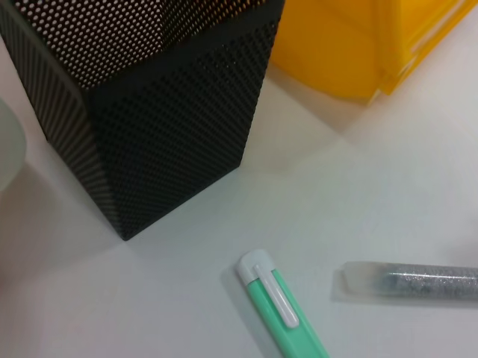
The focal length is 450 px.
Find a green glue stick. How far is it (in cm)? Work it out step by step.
Position in the image: (282, 316)
Edge pixels: (263, 319), (295, 301)
Apparent size = sqrt((295 - 263)^2 + (319 - 301)^2) = 37 px
Real size ≈ 1.6 cm
Distance from the camera = focal length * real size / apparent size = 450 * 1.6 / 37 = 19.5 cm
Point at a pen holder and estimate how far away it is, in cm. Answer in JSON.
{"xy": [143, 89], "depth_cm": 12.8}
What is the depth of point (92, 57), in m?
0.208
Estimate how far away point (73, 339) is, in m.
0.189
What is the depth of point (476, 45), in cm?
30.3
